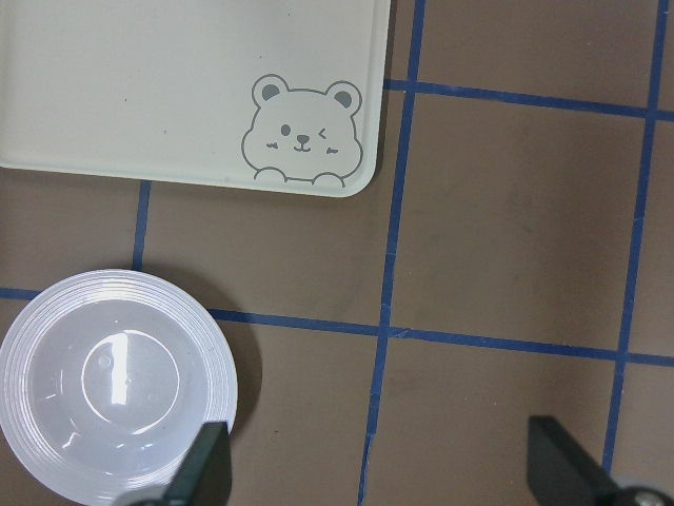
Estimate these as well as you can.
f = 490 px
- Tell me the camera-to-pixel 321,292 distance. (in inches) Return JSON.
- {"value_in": 19}
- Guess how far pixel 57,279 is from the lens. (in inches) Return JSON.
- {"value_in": 19}
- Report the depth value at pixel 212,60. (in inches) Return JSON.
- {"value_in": 18}
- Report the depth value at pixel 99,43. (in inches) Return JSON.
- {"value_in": 18}
